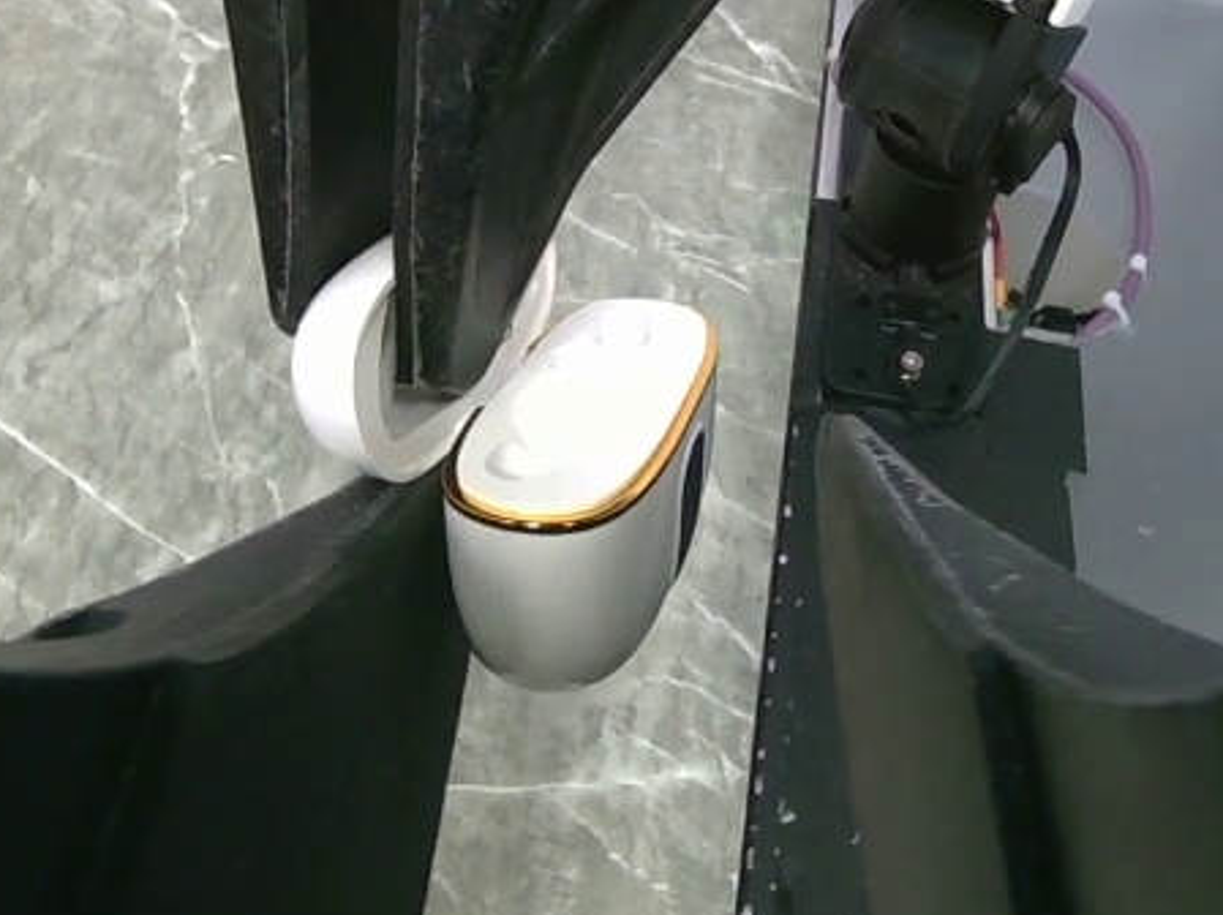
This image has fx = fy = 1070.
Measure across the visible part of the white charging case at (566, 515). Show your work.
True size ≈ 4.9 cm
Opposite edges: (527, 684), (616, 299)
Apparent size = √((616 − 527)² + (684 − 299)²) = 395 px
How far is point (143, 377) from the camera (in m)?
0.427
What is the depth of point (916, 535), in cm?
9.8
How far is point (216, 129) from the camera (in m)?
0.519
